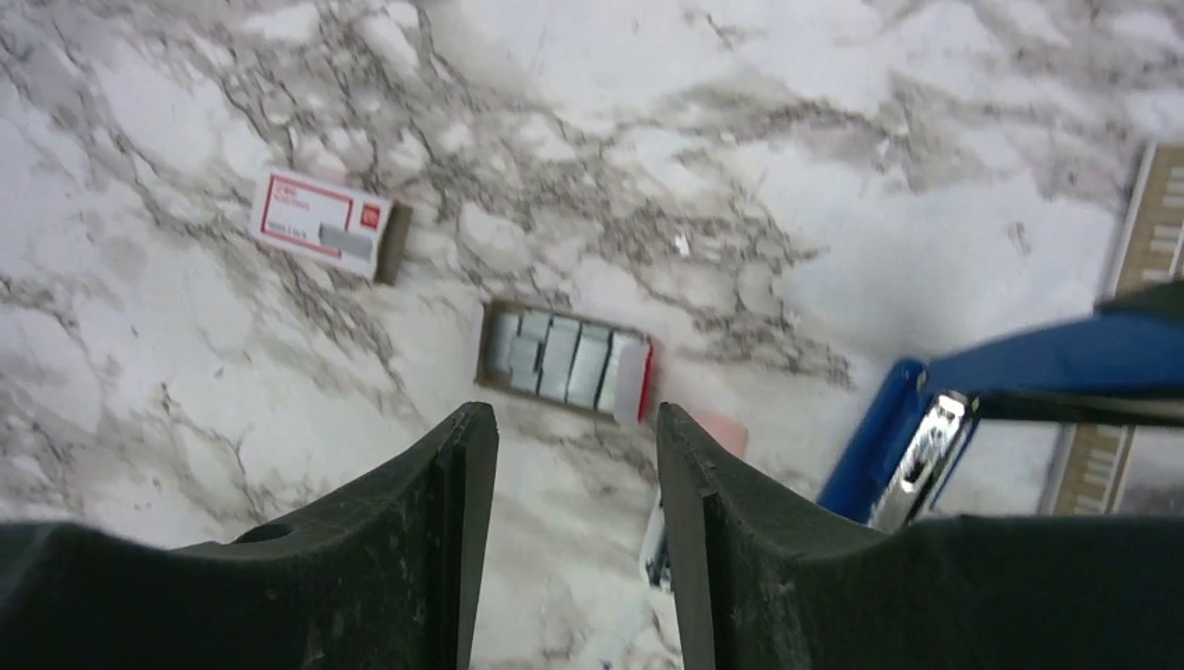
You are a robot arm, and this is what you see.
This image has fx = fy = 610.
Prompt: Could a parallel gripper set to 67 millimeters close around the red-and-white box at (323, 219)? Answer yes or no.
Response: yes

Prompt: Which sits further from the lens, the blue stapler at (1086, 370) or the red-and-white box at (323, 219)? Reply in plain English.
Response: I think the red-and-white box.

